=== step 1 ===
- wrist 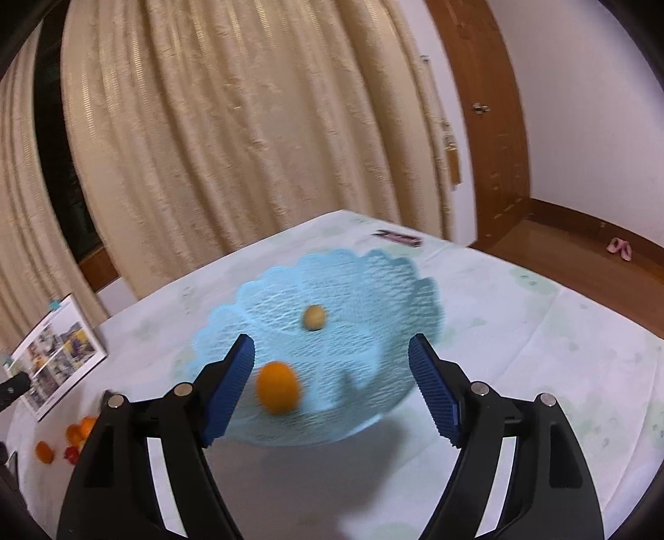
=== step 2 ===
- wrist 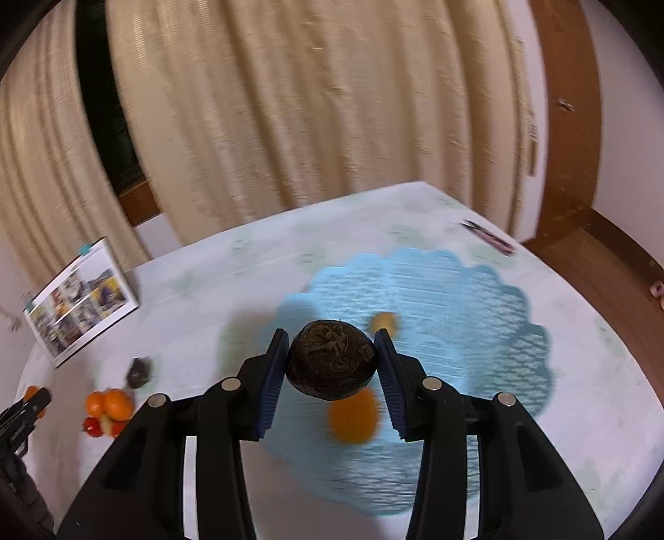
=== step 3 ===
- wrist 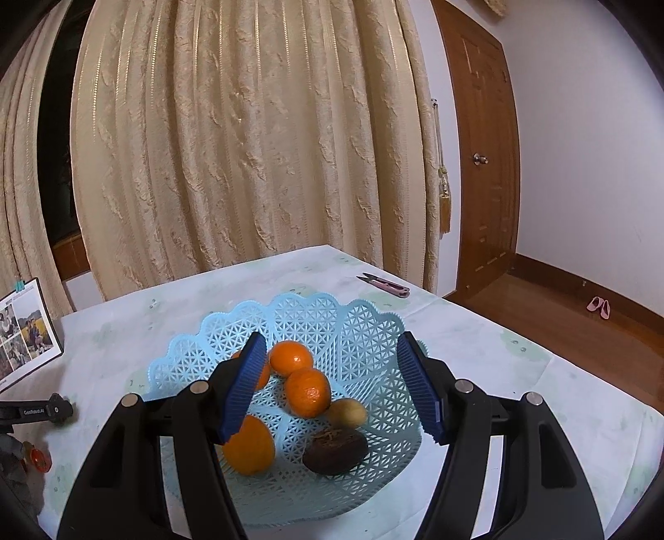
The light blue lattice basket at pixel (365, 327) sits 9 inches from the camera.
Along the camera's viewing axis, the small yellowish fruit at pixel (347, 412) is 6 inches out.
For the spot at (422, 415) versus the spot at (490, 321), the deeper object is the spot at (490, 321).
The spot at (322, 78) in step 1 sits 24 inches from the camera.
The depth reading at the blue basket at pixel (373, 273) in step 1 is 10 inches.
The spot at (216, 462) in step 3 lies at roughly 2 inches from the camera.
